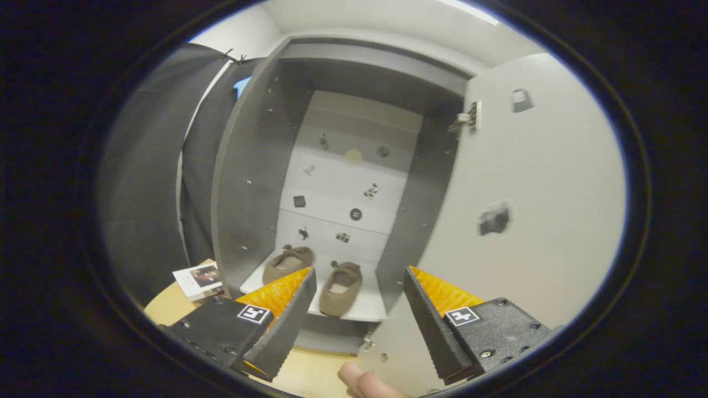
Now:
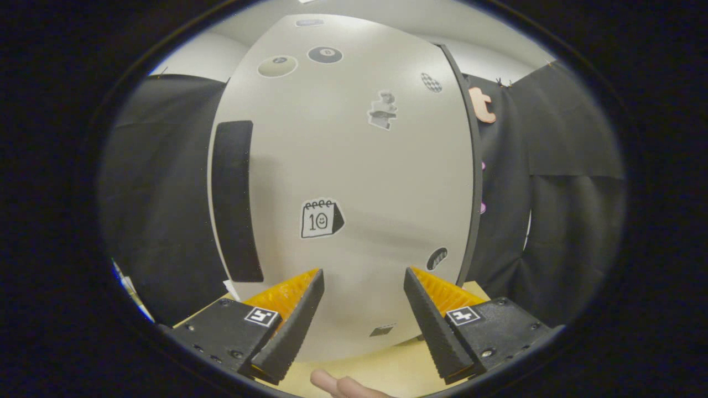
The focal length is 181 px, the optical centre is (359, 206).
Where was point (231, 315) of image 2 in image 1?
on the gripper
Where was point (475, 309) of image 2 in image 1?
on the gripper
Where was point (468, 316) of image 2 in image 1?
on the gripper
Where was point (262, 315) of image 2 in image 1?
on the gripper
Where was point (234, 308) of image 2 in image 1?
on the gripper
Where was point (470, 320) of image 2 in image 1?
on the gripper
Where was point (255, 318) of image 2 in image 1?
on the gripper
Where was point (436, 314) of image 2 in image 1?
on the gripper
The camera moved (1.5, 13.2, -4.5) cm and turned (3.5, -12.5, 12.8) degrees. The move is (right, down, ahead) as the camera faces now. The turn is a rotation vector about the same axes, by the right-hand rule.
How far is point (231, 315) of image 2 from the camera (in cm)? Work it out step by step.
Match in image 1: it moves with the camera, so can't triangulate
Estimated depth ~ 5.8 cm
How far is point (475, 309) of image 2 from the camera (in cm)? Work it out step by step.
Match in image 1: it moves with the camera, so can't triangulate
Estimated depth ~ 6.7 cm
